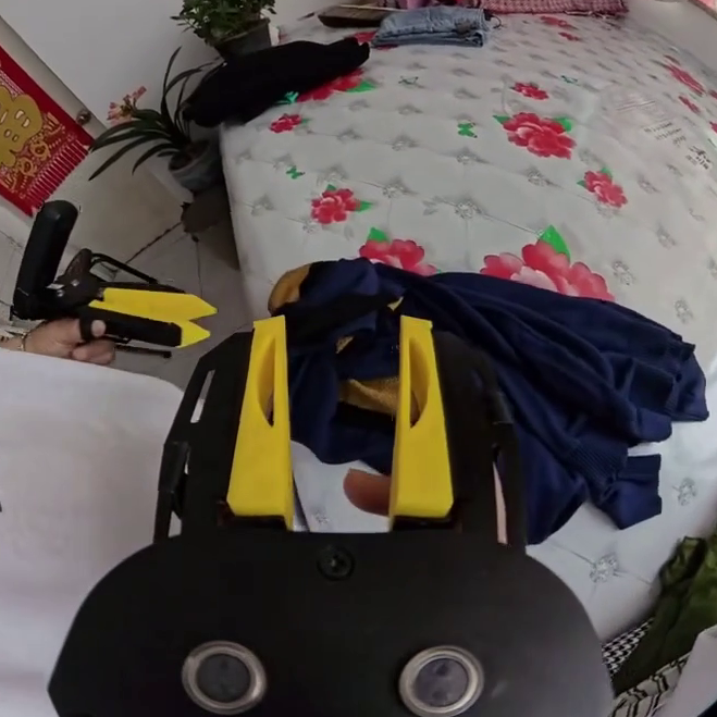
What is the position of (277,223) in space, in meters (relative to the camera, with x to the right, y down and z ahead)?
(-0.148, -0.251, 0.519)

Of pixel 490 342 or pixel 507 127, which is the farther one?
pixel 507 127

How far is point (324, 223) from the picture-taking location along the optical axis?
19.58 inches

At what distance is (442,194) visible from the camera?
467mm

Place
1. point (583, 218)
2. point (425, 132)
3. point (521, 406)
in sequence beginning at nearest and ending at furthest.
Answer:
point (521, 406), point (583, 218), point (425, 132)

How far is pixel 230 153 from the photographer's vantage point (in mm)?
642

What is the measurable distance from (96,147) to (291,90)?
1.188 meters

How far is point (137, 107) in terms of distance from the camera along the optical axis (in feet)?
2.967

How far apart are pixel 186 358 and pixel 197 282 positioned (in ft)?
1.752

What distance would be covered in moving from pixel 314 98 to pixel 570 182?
0.690 m

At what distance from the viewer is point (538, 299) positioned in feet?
1.217

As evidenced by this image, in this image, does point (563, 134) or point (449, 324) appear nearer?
point (449, 324)

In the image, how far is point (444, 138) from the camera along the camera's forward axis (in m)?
0.507

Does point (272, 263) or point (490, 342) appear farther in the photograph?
point (272, 263)

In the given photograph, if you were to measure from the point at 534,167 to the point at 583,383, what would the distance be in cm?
41.5

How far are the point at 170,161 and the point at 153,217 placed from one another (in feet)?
2.683

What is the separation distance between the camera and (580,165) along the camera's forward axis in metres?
0.431

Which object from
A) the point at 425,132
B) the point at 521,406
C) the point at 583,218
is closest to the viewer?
the point at 521,406

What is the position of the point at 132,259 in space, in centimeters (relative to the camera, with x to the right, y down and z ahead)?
(-192.7, -81.3, 205.2)

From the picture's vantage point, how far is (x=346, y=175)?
525mm

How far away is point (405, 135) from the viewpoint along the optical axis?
0.530 meters

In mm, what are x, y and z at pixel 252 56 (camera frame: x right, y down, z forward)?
(-304, -932, 608)

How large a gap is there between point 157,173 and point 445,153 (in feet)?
5.793
